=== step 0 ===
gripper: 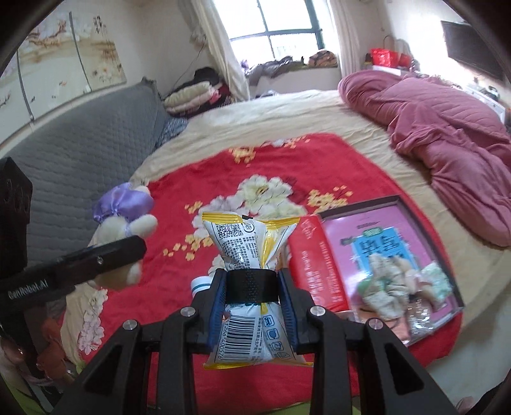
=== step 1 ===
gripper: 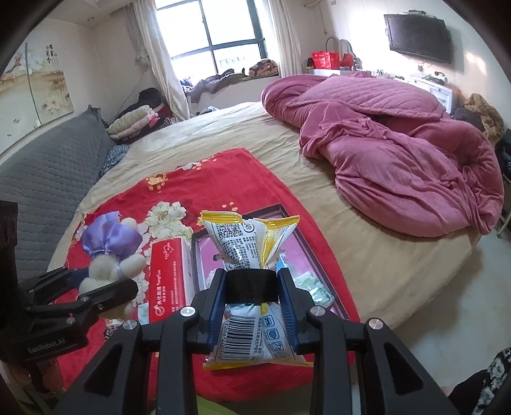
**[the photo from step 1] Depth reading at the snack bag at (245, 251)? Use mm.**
113

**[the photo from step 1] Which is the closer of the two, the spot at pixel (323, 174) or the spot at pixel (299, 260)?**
spot at pixel (299, 260)

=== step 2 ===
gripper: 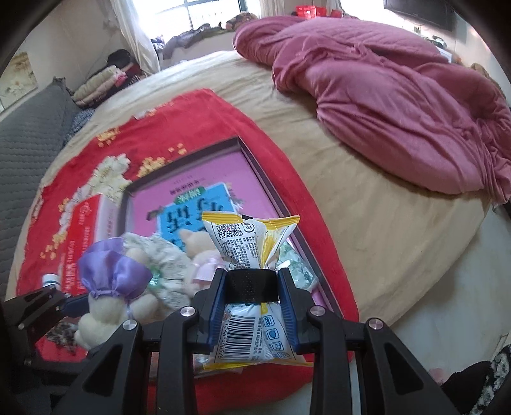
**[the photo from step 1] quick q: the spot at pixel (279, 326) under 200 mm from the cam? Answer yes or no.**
yes

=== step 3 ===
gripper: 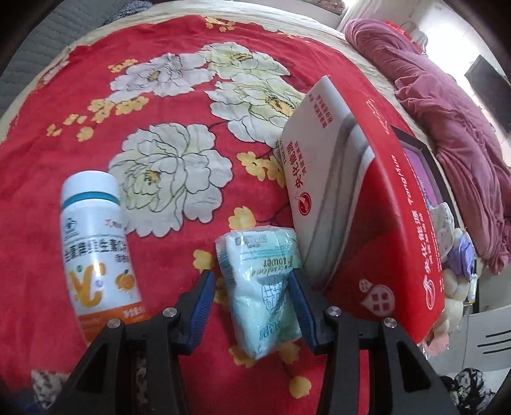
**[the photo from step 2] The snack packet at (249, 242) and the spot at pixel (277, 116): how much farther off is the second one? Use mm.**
281

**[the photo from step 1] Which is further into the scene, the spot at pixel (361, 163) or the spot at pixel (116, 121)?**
spot at pixel (116, 121)

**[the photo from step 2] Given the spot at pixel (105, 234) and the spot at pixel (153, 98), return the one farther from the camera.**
spot at pixel (153, 98)

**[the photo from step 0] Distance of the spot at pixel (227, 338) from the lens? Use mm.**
87

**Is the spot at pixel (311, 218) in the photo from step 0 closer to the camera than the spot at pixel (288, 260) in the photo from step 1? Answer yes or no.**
yes

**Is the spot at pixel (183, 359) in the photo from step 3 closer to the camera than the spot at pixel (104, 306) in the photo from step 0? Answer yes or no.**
yes

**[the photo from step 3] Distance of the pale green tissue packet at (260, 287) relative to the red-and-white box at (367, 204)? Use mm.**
71

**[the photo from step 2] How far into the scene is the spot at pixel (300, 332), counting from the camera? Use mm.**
70

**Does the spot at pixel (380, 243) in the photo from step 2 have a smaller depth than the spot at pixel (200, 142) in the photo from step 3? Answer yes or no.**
no

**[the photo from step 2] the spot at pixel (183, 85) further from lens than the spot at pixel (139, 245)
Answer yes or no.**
yes

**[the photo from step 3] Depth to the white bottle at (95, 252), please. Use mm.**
80

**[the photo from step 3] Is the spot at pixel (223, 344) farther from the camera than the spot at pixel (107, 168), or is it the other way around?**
spot at pixel (107, 168)

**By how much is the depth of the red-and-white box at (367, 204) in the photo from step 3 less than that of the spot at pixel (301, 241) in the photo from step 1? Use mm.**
310

